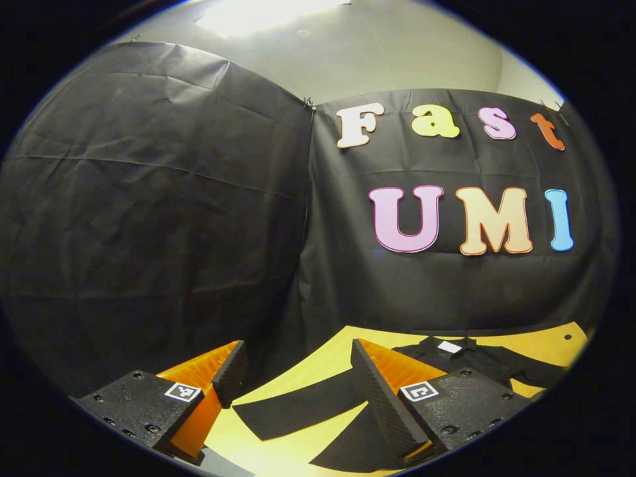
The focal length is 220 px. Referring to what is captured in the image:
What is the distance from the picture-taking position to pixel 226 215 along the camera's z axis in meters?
0.591

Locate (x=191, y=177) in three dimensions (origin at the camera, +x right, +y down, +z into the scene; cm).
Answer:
(-35.1, -19.8, 48.6)

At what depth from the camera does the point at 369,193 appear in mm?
870

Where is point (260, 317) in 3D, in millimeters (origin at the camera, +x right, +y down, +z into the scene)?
(-208, 330, 696)

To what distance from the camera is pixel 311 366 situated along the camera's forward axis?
442 mm

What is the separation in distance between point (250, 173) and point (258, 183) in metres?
0.053

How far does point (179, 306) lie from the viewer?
439 mm

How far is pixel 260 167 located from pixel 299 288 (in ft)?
2.016

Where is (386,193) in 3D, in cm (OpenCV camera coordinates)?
(29.1, -21.3, 83.5)

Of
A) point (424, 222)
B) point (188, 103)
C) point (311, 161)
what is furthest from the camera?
point (311, 161)

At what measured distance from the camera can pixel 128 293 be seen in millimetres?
324

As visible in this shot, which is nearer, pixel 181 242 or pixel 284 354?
pixel 181 242

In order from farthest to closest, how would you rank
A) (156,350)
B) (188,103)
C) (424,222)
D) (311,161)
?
(311,161) > (424,222) > (188,103) > (156,350)

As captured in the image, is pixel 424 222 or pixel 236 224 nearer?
pixel 236 224

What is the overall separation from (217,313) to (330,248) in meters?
0.588

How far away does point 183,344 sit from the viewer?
427 millimetres

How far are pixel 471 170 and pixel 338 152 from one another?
62.6 cm

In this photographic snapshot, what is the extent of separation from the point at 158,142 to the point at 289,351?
1.083 m

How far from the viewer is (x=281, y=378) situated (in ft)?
1.263

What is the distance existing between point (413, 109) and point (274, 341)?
54.31 inches

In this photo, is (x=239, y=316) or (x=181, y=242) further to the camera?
(x=239, y=316)

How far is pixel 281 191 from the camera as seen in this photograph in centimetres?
80.3

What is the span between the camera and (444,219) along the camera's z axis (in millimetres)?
724
